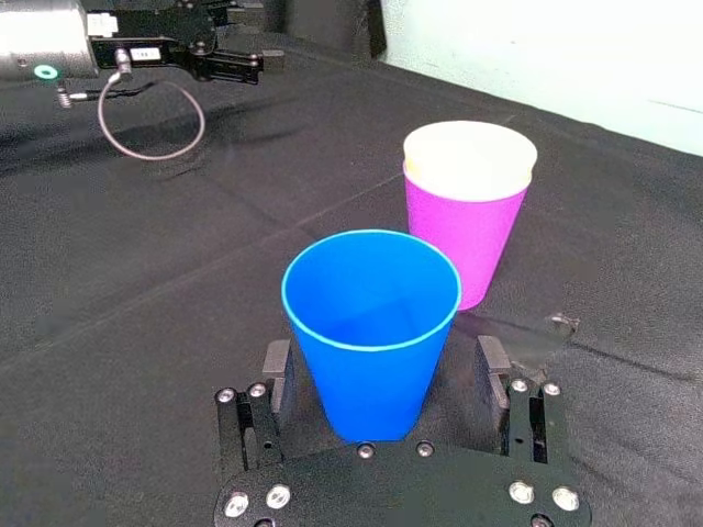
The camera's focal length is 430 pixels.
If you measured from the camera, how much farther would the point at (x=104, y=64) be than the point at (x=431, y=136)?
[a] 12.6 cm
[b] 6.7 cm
a
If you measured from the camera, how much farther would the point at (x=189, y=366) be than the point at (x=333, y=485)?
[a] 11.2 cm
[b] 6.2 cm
a
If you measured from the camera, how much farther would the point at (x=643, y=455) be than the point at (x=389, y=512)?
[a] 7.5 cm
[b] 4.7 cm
a
